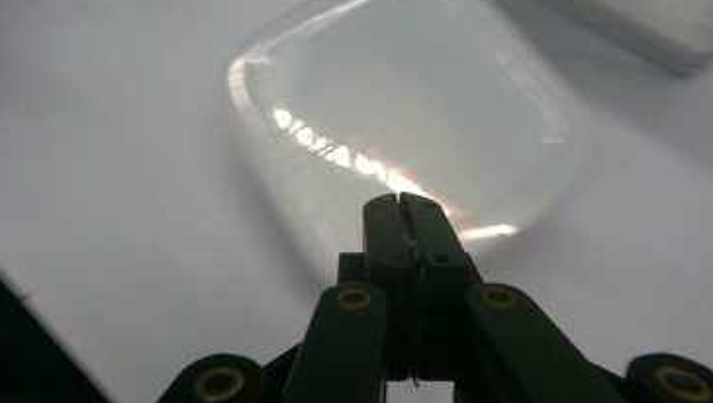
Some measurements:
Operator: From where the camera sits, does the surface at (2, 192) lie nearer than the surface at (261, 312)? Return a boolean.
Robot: False
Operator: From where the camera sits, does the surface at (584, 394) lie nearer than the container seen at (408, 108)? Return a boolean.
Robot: True
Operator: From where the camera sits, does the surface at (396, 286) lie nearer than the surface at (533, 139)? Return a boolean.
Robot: True
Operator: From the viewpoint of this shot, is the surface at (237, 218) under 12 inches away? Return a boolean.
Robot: True
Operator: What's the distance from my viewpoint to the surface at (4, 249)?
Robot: 9.2 inches.
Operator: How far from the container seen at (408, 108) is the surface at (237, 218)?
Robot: 4.2 inches.
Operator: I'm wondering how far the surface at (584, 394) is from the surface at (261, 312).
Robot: 7.0 inches.
